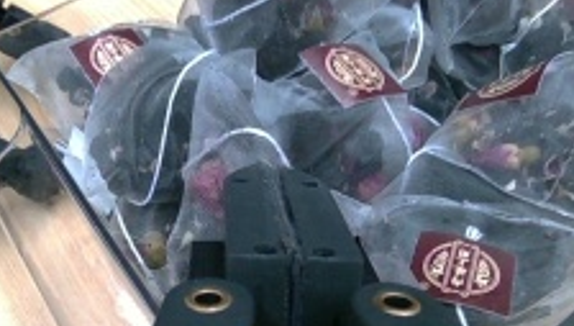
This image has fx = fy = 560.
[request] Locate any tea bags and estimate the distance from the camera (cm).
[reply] (349, 80), 13.6 centimetres
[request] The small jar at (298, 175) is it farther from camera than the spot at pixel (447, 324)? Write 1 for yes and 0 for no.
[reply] I don't see any small jar in this image.
